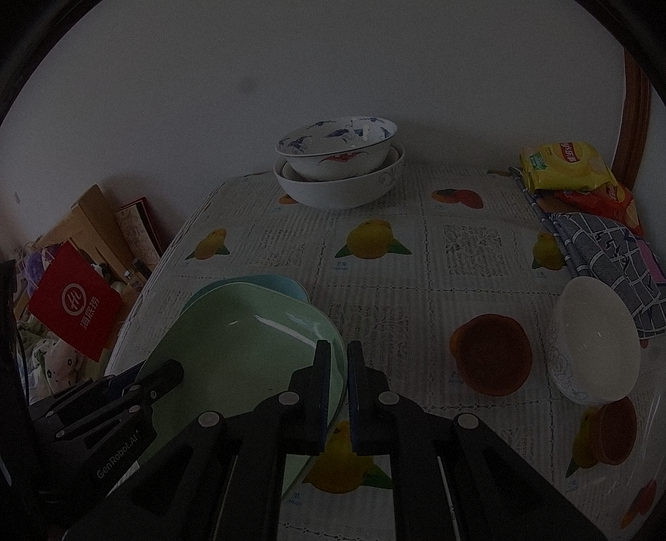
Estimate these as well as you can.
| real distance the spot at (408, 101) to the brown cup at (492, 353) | 41.5 cm |
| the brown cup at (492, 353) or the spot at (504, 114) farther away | the spot at (504, 114) |
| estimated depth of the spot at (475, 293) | 24.1 cm |
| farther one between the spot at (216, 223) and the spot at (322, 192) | the spot at (216, 223) |
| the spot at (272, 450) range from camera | 5.4 cm |
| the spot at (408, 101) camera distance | 35.5 cm |
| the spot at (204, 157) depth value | 47.7 cm |
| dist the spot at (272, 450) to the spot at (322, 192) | 29.3 cm |
